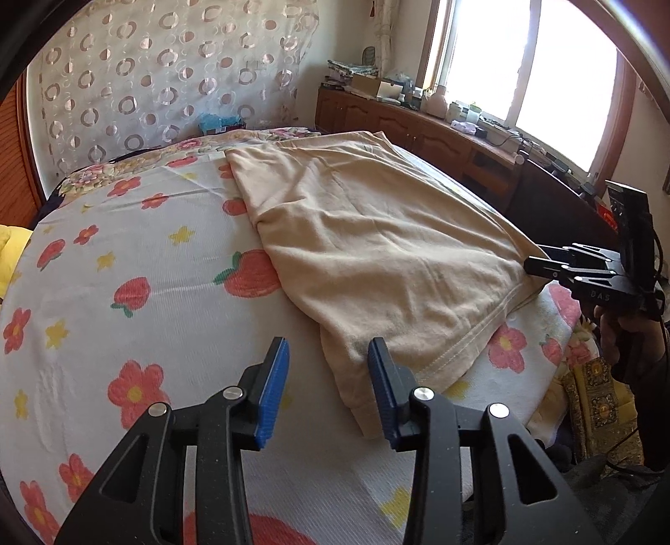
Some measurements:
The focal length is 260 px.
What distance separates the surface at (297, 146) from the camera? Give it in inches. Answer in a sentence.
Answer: As far as I can tell, the surface at (297, 146) is 13.5 in from the camera.
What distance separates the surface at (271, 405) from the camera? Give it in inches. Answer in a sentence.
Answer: As far as I can tell, the surface at (271, 405) is 3.0 in from the camera.
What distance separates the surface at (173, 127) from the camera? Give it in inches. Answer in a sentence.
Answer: As far as I can tell, the surface at (173, 127) is 55.9 in from the camera.
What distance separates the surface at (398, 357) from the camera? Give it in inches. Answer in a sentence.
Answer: As far as I can tell, the surface at (398, 357) is 5.0 in from the camera.
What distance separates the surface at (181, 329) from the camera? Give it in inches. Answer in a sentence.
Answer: As far as I can tell, the surface at (181, 329) is 5.5 in from the camera.
